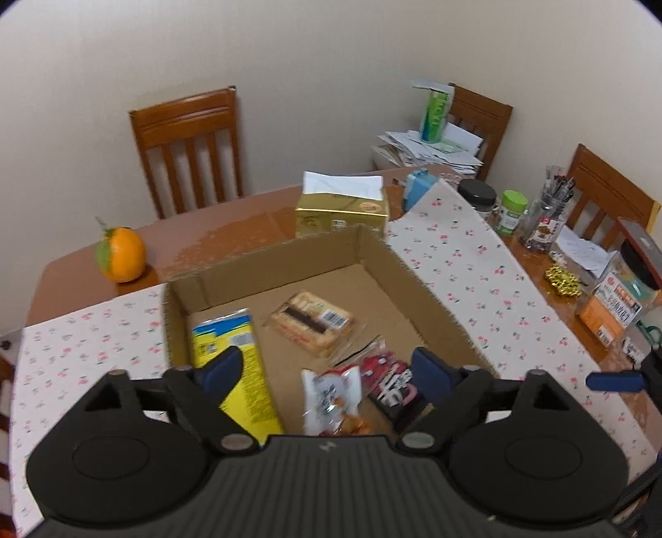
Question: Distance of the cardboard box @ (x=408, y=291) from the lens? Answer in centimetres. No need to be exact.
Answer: I'd estimate 33 cm.

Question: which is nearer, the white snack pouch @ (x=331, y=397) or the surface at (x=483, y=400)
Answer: Pretty sure it's the surface at (x=483, y=400).

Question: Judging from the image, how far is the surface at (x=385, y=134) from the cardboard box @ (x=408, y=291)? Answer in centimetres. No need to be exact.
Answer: It's about 108 cm.

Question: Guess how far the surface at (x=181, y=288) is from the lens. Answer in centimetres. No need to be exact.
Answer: Looks like 32 cm.

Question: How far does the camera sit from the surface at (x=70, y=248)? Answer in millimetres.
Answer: It's about 977 mm away.

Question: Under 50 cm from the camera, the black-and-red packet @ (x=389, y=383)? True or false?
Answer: true

